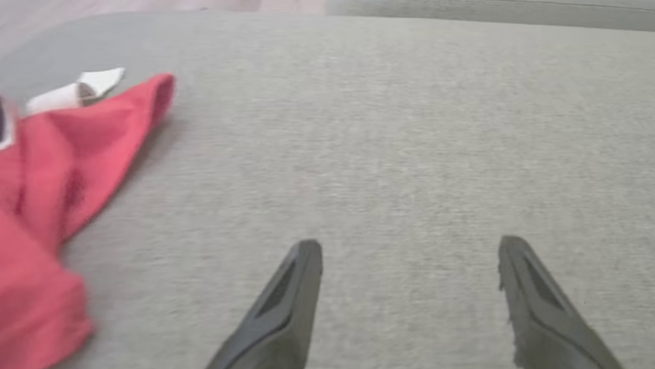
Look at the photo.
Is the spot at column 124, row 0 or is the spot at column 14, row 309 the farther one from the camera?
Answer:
spot at column 124, row 0
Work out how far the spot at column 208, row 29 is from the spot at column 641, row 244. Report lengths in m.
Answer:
0.305
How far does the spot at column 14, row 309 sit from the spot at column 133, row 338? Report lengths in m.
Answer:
0.033
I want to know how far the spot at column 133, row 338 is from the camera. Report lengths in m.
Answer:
0.154
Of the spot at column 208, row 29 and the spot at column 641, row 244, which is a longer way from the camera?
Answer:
spot at column 208, row 29
